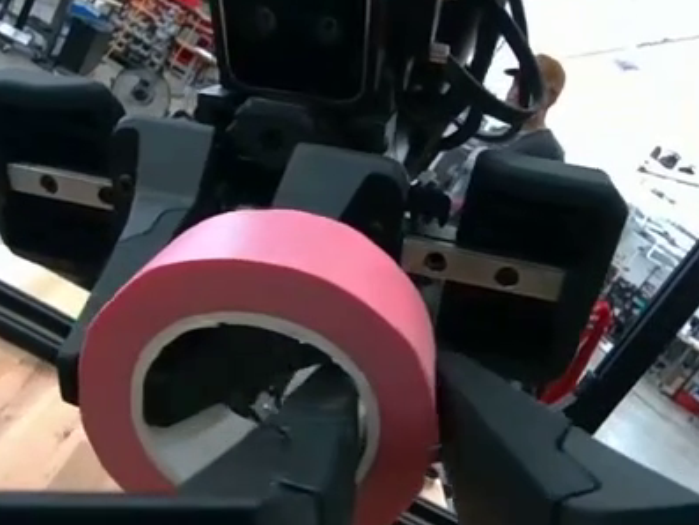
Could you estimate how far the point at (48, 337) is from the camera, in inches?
28.5 in.
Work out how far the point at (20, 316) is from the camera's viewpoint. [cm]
74.3 cm.
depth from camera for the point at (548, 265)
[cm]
14.2 cm.
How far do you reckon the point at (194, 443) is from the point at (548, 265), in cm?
9.3 cm.
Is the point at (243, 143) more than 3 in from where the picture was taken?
Yes.
